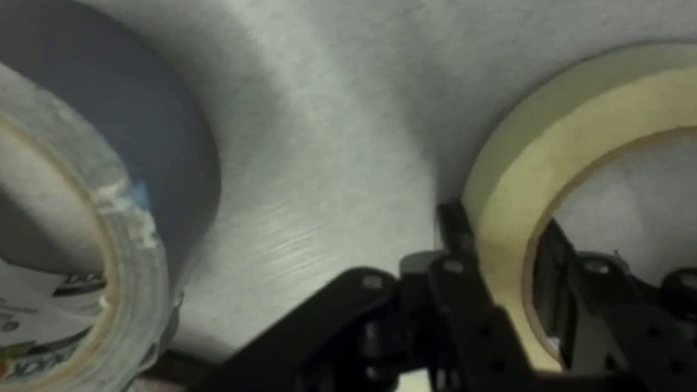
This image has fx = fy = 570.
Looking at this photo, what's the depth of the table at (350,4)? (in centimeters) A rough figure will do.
roughly 15 cm
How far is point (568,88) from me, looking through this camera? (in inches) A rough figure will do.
roughly 5 in
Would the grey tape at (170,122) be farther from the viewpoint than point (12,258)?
no
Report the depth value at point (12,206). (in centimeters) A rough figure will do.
roughly 18 cm
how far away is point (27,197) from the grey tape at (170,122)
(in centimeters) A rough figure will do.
roughly 7 cm
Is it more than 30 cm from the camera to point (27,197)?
no
